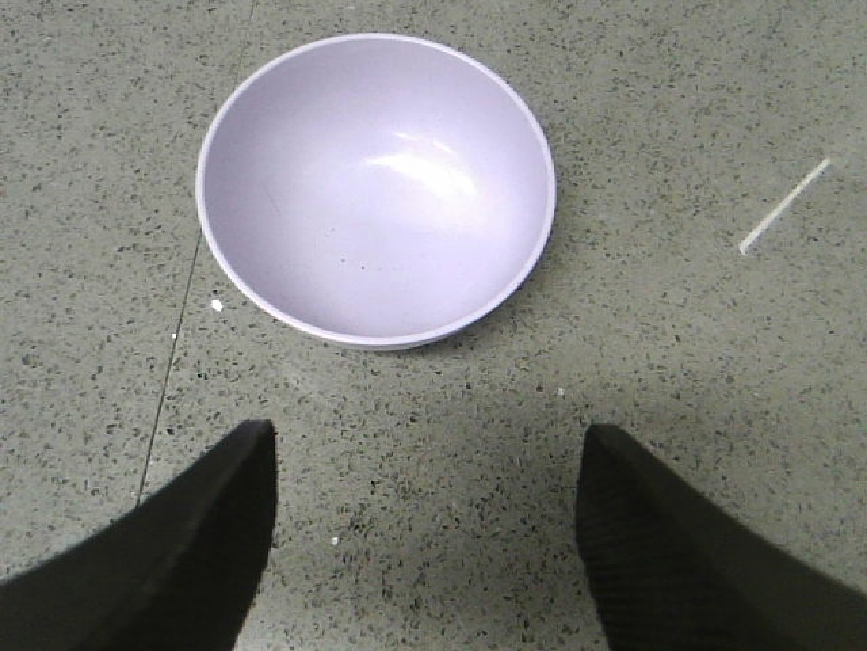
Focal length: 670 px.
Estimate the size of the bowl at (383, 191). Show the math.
True size: about 13.1 cm
Endpoints: (197, 191), (554, 191)
Apparent size = 554 - 197 = 357 px
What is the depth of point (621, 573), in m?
0.10
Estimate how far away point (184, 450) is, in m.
0.27
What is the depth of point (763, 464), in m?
0.28
